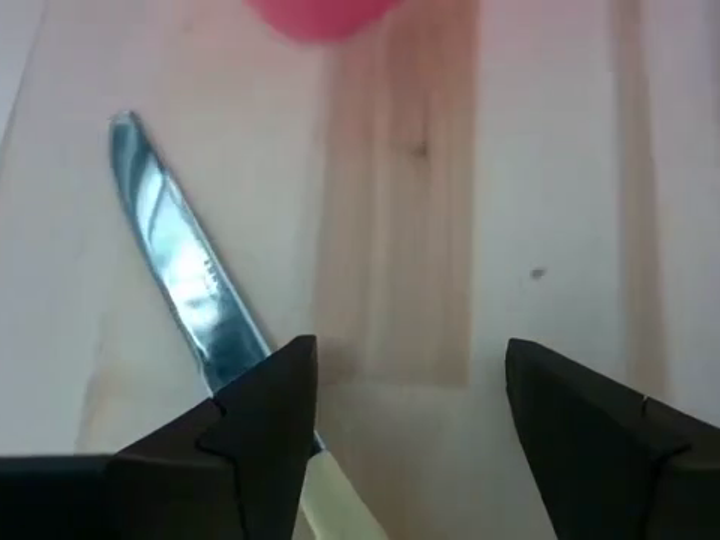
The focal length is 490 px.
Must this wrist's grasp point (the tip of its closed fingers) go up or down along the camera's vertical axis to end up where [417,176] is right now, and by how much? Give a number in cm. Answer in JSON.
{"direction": "up", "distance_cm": 4.1}

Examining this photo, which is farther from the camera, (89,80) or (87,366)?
(89,80)

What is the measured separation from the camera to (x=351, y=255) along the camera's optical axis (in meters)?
0.10

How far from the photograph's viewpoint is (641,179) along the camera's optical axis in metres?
0.10

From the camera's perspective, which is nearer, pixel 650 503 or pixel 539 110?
pixel 650 503

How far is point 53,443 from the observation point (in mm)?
103

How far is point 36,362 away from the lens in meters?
0.11

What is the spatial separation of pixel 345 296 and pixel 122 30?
9.5 centimetres

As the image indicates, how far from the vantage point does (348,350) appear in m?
0.10

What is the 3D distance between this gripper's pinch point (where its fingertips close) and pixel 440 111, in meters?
0.06

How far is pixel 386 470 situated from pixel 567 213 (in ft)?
0.21

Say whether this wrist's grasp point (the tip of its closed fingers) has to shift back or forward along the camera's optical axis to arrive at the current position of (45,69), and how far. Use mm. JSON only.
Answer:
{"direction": "forward", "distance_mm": 19}

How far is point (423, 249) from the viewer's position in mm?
102

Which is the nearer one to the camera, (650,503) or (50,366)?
(650,503)

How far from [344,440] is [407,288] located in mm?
32

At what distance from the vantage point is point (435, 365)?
0.10 meters

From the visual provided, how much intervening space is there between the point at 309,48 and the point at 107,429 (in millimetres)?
99

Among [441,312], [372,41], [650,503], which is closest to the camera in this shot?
[650,503]

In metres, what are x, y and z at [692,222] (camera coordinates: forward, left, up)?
(0.099, -0.069, 0.010)

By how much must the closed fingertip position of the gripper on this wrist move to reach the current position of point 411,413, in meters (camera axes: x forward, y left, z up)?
(-0.015, 0.002, -0.008)

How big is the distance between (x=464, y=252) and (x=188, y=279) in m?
0.06

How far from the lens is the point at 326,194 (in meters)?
0.11

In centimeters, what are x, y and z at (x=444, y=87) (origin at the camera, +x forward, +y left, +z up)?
(11.3, -2.0, 4.3)

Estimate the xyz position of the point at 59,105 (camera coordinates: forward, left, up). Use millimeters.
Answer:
(125, 77, 42)

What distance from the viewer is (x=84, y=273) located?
11.1cm

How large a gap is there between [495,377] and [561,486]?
2.2 centimetres

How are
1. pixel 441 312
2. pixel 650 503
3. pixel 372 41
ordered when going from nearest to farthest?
pixel 650 503 → pixel 441 312 → pixel 372 41
